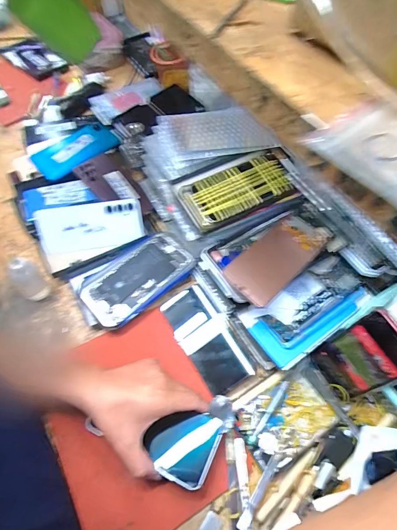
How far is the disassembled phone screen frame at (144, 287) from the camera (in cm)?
50.1
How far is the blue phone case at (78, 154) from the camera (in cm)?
59.6
